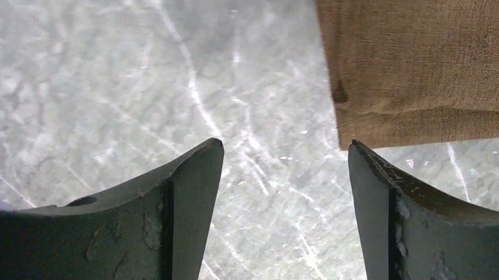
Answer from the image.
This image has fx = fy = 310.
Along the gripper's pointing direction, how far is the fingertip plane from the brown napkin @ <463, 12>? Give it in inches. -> 2
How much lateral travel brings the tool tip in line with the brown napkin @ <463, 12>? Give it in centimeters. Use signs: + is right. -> 9
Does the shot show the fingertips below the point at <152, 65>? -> yes
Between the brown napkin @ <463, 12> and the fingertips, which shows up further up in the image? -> the brown napkin @ <463, 12>
